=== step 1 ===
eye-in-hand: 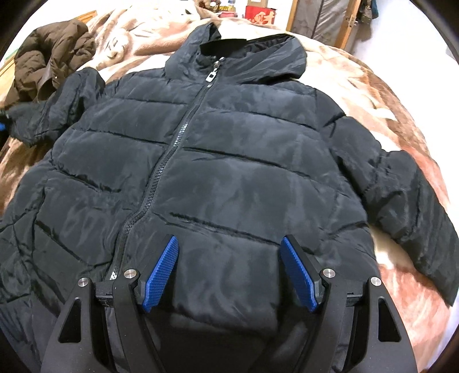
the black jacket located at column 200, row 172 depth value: 16.7 cm.
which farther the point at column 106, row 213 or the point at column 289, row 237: The point at column 106, row 213.
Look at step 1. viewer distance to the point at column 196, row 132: 19.5 cm.
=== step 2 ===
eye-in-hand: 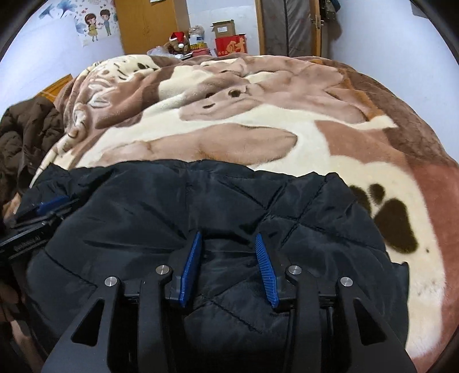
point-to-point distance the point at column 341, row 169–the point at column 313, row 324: 21.0 cm.
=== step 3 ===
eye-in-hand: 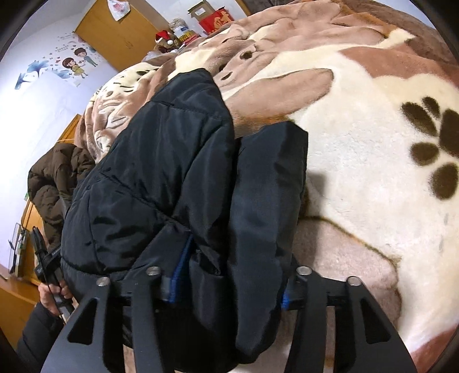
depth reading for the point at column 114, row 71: 155.5 cm.
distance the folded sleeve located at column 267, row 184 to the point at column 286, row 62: 26.7 cm.
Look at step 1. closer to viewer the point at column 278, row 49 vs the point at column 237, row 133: The point at column 237, row 133.
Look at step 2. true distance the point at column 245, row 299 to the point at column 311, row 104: 39.8 cm.
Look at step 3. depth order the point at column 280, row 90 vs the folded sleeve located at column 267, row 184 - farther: The point at column 280, row 90.
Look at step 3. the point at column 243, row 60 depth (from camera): 32.4 cm.
